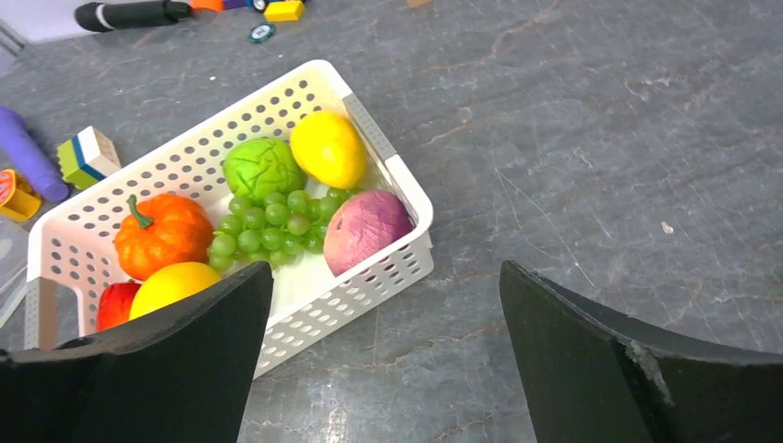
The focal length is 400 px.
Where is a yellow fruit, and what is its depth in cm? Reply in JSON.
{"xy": [327, 147], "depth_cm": 30.7}
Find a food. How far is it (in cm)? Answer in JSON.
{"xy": [262, 171], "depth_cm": 34.3}
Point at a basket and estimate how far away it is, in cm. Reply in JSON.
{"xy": [319, 300], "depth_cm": 25.4}
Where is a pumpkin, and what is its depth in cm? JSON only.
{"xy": [164, 235], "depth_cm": 33.4}
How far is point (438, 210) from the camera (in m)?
0.346
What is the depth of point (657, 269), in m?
0.280
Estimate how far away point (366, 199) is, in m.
0.286
